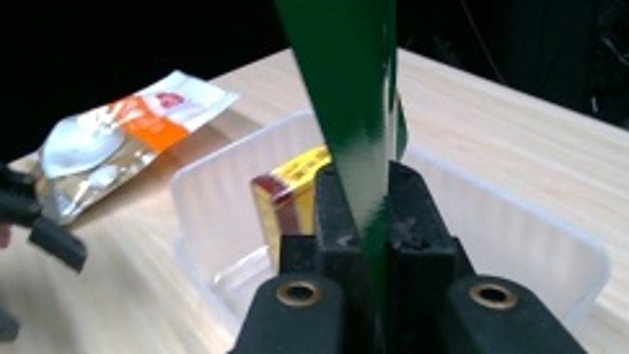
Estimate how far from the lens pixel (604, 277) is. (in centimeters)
The camera is 25.3 centimeters from pixel (604, 277).

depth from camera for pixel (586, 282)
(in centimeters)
Somewhere near 27.4 centimeters.

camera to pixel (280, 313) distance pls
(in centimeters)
It's roughly 6.6 centimeters from the lens.

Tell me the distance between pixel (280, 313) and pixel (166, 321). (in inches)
Close to 13.5 inches.

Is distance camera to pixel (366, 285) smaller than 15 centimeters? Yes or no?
yes

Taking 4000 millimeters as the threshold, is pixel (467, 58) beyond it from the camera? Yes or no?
no

